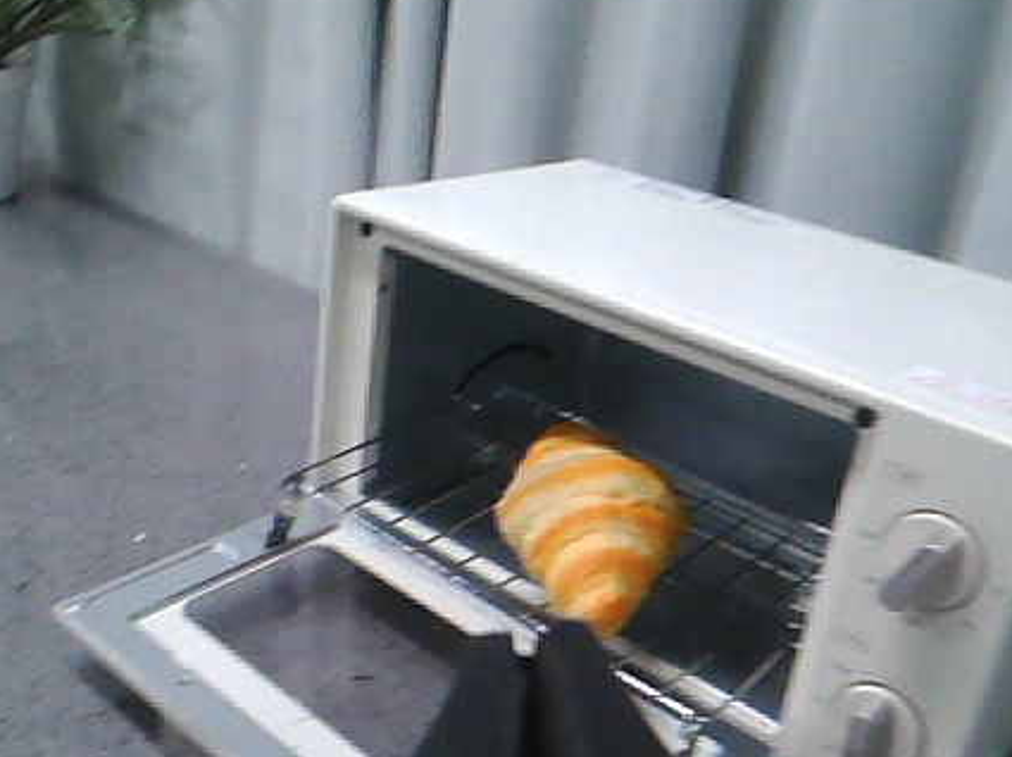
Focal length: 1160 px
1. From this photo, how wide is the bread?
8.3 cm.
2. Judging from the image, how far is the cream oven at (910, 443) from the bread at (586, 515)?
14.8 cm.
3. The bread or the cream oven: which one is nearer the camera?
The cream oven.
